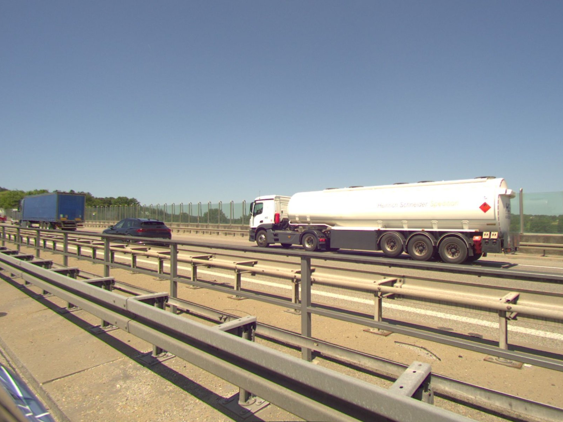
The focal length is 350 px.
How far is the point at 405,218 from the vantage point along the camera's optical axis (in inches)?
590

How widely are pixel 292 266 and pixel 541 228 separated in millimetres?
8658

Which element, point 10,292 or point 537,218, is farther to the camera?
point 537,218

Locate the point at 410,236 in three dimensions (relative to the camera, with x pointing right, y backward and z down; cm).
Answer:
(546, -1473, 106)

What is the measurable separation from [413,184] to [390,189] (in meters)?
1.11

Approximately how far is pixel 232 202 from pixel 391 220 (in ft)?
78.3

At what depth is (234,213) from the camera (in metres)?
37.2

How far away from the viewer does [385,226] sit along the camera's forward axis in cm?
1578

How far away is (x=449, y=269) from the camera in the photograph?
1195cm

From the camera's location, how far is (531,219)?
11.9 m

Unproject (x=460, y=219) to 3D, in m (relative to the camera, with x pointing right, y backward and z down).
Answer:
(7.05, -13.65, 0.33)

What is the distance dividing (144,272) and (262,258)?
6.09 meters

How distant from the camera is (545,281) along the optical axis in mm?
9370

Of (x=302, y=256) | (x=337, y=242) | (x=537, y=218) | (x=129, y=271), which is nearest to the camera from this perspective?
(x=129, y=271)

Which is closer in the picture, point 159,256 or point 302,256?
point 159,256

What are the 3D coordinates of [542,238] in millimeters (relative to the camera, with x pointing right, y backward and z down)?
(9129, -12017, 927)

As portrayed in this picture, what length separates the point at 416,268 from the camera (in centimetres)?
1224

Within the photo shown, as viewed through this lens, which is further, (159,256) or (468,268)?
(468,268)

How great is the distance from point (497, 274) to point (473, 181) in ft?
14.2

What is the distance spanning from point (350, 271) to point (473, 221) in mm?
5874

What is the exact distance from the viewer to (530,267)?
42.4ft

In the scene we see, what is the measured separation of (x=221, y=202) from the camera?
38.4 meters

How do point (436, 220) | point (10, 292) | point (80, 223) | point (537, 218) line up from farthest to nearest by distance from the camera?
1. point (80, 223)
2. point (436, 220)
3. point (537, 218)
4. point (10, 292)
